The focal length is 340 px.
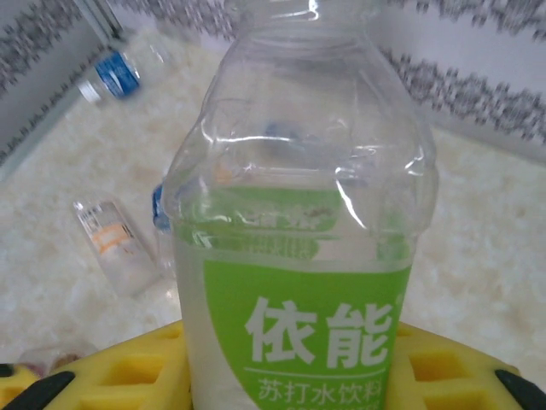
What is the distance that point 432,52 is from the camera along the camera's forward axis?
407 millimetres

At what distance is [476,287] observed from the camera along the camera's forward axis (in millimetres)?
410

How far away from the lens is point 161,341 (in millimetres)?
76

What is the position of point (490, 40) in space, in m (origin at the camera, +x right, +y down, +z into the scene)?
(0.236, -0.182, 0.361)

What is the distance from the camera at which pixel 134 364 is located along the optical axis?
0.067 meters

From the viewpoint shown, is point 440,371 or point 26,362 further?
point 26,362

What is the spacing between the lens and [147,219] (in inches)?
19.77

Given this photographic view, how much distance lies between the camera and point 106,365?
0.065 m

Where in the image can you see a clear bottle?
(299, 213)

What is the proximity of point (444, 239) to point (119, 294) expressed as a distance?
0.426 meters

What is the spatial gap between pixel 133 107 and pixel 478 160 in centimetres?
56.4

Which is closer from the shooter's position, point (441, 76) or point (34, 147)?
point (441, 76)

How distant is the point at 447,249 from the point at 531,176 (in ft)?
0.535

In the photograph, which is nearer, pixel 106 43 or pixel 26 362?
pixel 26 362

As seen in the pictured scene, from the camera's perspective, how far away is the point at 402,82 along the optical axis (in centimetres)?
46.5

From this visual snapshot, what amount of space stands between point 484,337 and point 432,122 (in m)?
0.299

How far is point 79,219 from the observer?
0.452 meters

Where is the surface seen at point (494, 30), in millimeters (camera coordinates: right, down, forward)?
(234, -188, 350)
